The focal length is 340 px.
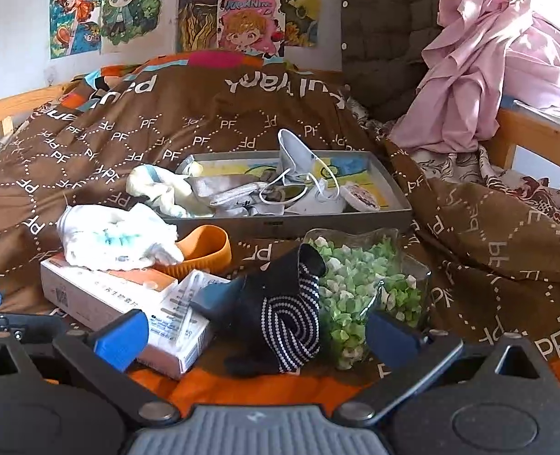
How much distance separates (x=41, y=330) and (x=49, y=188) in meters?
0.442

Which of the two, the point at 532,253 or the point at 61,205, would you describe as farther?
the point at 61,205

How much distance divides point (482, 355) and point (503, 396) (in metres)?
0.022

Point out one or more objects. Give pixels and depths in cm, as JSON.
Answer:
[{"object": "grey metal tray", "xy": [290, 224], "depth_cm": 42.8}, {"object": "orange cup", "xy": [202, 253], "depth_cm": 39.1}, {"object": "brown jacket", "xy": [390, 17], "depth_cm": 75.6}, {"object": "white face mask", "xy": [294, 162], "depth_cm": 48.3}]

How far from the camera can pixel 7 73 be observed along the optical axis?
1.042 meters

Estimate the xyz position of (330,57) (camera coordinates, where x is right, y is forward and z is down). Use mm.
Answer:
(204, 1183, -654)

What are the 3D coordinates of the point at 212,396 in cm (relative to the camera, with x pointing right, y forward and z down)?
(-5.0, 23.5, 13.1)

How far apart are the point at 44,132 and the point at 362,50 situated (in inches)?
34.67

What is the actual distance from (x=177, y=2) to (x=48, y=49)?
0.593 metres

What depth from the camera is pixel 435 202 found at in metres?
0.427

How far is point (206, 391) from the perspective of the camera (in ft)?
0.795

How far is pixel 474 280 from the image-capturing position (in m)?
0.306

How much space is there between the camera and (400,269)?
11.56 inches

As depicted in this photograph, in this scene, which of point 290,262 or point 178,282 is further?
point 178,282

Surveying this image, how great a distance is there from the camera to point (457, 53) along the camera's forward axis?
0.514m

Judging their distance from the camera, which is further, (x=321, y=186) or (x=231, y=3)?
(x=231, y=3)

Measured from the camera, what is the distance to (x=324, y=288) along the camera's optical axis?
0.279 metres

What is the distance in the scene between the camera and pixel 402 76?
76.1cm
